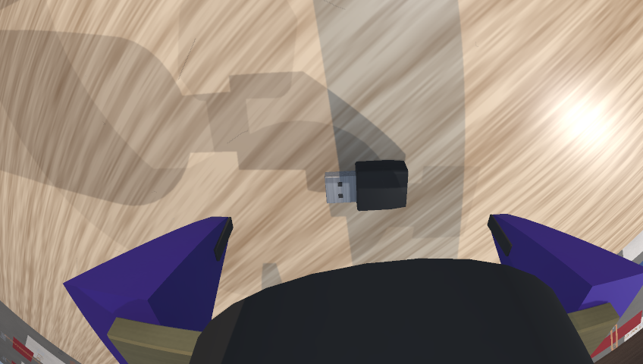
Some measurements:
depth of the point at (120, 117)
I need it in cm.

12.0 centimetres.

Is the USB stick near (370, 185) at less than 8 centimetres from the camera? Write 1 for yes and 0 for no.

0

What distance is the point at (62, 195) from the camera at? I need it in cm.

14.3 centimetres.

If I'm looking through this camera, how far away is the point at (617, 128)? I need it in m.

0.112 metres.

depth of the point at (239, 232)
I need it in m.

0.148 metres.

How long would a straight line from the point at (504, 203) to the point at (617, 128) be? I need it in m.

0.074 metres.

